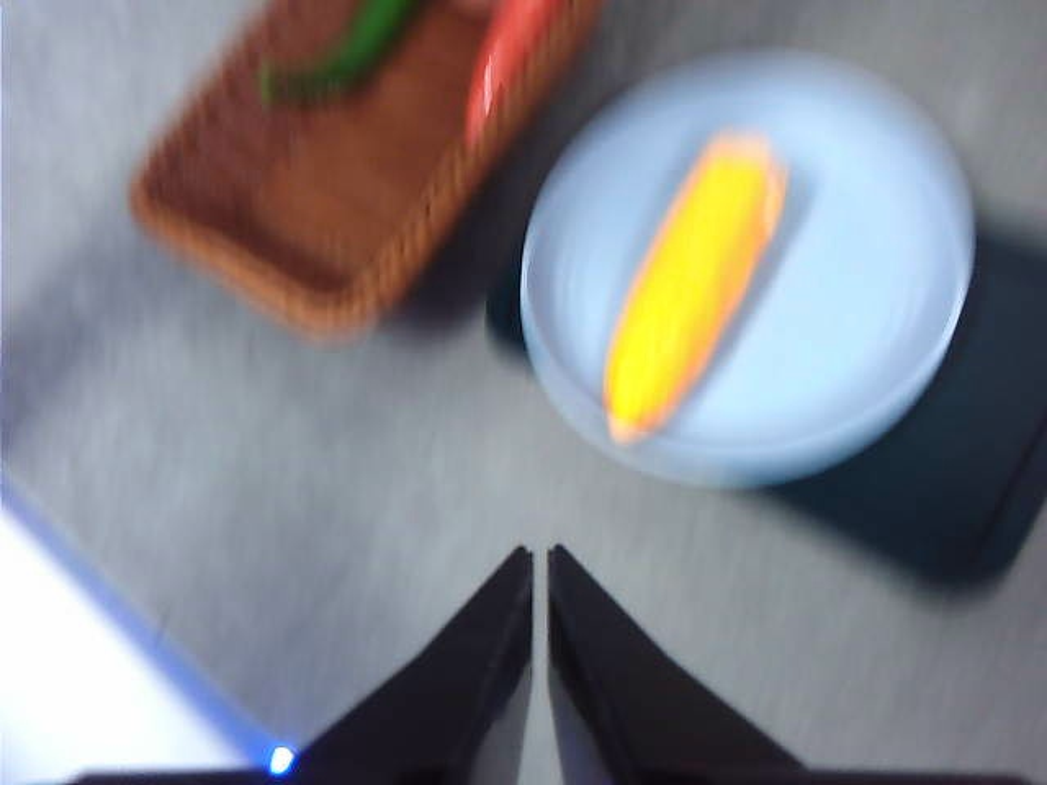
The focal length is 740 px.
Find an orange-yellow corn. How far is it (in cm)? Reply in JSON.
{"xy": [717, 229], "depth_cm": 33.1}
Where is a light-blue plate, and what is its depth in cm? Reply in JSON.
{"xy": [835, 344], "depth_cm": 34.4}
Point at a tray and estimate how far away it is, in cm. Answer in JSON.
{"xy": [314, 208], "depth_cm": 45.3}
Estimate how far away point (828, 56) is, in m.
0.41
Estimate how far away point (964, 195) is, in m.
0.36
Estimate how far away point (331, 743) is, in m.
0.07
